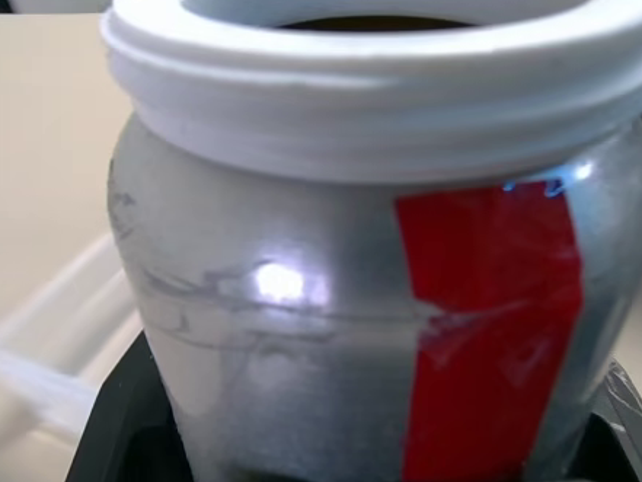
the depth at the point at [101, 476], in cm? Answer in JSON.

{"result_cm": 7.0}

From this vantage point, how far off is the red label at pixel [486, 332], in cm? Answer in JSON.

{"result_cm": 5.4}

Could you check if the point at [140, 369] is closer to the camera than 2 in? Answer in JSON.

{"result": false}

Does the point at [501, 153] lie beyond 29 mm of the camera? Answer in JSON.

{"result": true}

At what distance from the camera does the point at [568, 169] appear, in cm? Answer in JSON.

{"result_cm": 5.3}

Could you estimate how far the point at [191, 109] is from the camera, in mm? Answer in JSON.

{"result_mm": 51}

